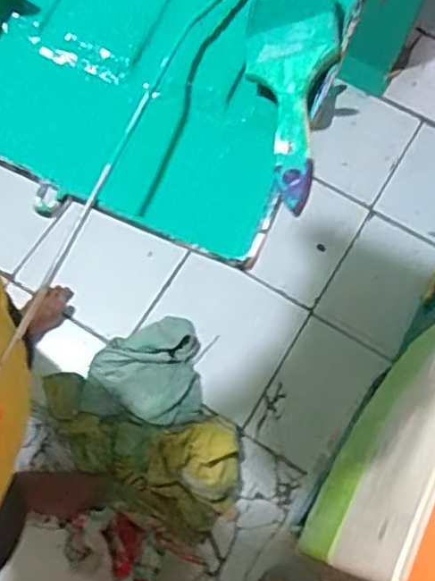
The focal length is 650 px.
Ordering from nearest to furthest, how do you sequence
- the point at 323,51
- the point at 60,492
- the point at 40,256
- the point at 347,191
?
the point at 323,51, the point at 60,492, the point at 40,256, the point at 347,191

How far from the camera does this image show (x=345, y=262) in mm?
1550

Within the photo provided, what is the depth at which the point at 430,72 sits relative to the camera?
6.170ft

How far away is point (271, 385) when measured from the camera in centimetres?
143.6

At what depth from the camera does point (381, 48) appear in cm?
160.4

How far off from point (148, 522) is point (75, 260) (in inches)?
22.82

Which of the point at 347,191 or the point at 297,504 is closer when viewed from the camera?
the point at 297,504

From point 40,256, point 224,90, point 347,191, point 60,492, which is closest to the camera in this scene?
point 224,90

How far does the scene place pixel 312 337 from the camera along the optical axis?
1.486 metres

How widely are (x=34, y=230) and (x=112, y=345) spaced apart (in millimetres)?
312

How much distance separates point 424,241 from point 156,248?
0.629 m

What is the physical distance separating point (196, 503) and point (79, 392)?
327mm

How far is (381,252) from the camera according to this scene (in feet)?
5.117

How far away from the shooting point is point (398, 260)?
1.544m

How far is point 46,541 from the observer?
1.300 m

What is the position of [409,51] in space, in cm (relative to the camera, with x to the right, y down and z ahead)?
(59.0, -73.7, 199.4)

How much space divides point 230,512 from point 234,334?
36.6 cm

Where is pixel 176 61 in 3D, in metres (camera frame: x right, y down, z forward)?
(-0.034, -0.189, 0.526)

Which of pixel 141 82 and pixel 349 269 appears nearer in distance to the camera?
pixel 141 82

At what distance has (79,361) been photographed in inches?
57.03

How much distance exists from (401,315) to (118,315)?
0.635 m

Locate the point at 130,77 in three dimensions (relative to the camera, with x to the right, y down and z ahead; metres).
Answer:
(-0.072, -0.177, 0.530)

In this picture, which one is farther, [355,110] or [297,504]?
[355,110]
